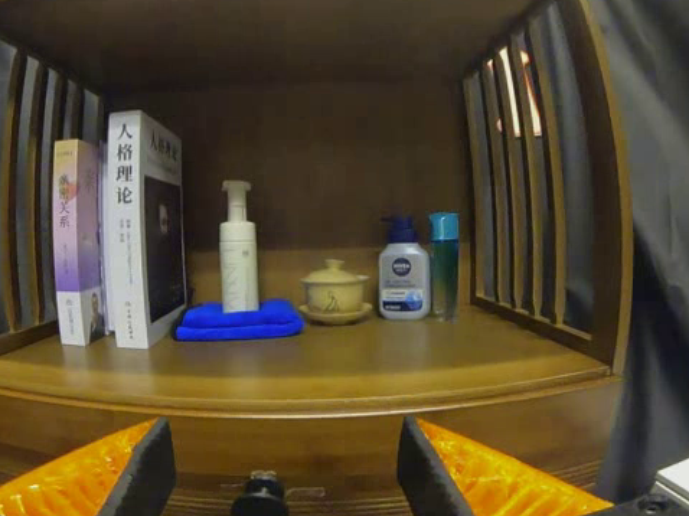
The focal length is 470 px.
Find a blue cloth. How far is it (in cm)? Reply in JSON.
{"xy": [206, 326], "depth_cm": 48.2}
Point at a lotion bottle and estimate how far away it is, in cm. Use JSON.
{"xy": [238, 229], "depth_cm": 55.3}
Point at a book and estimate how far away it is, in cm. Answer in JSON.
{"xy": [143, 215], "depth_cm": 45.6}
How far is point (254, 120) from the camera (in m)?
0.66
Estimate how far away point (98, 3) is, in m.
0.36
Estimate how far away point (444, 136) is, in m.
0.65
